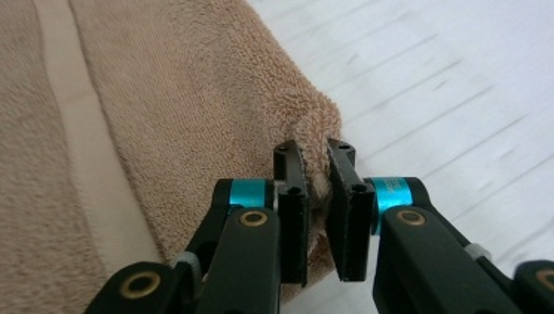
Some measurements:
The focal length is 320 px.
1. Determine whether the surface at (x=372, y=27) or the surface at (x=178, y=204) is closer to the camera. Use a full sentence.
From the camera's viewpoint, the closer of the surface at (x=372, y=27) and the surface at (x=178, y=204) is the surface at (x=178, y=204).
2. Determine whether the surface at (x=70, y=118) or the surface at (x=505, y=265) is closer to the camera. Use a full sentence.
From the camera's viewpoint, the closer of the surface at (x=70, y=118) and the surface at (x=505, y=265) is the surface at (x=505, y=265).
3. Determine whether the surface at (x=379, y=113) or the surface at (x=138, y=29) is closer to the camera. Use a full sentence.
From the camera's viewpoint, the closer of the surface at (x=379, y=113) and the surface at (x=138, y=29) is the surface at (x=379, y=113).
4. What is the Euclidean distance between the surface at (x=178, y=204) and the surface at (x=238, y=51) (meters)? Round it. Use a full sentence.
The vector from the surface at (x=178, y=204) to the surface at (x=238, y=51) has a length of 0.08 m.
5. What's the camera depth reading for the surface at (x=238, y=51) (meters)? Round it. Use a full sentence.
The surface at (x=238, y=51) lies at roughly 0.16 m from the camera.
